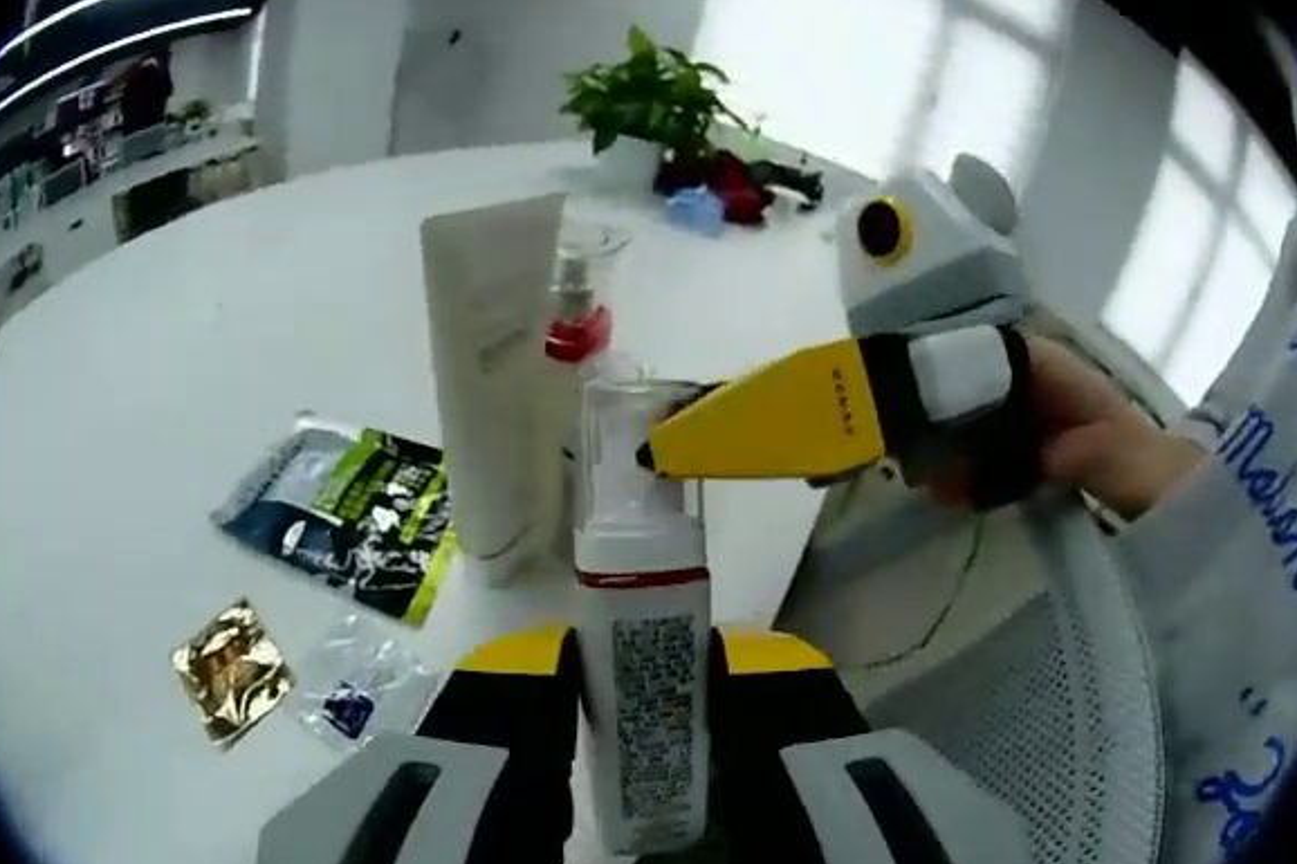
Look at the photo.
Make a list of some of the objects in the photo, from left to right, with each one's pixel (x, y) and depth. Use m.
- clear plastic packet: [360, 683], 0.174 m
- clear plastic packet: [364, 512], 0.244 m
- white squeeze tube: [488, 272], 0.130 m
- white squeeze tube: [642, 575], 0.093 m
- green potted plant: [651, 102], 0.764 m
- blue cloth: [698, 209], 0.779 m

